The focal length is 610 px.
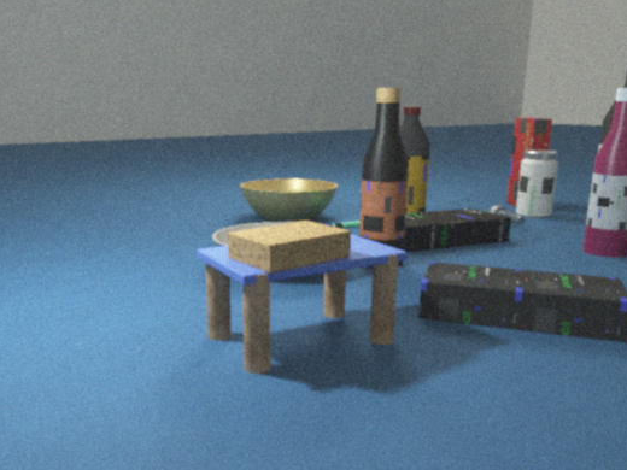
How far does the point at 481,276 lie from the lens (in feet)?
2.129

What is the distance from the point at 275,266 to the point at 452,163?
182.1 centimetres

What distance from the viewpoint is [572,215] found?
4.039ft

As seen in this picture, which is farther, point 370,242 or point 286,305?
point 286,305

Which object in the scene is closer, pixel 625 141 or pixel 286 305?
pixel 286 305

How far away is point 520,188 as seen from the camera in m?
1.201

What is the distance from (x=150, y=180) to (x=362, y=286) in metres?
1.113

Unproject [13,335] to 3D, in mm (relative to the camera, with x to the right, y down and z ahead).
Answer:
(-288, 96, 563)

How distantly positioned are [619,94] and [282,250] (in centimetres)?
62.7

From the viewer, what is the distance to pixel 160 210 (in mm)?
1237

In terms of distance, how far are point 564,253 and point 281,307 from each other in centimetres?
48.1

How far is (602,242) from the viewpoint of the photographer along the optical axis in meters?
0.904

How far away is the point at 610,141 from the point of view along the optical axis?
88.9 cm

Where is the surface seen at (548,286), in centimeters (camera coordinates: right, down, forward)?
(23.0, 5.1, 61.9)

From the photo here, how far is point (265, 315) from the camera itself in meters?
0.489

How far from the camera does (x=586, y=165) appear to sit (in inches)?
84.54
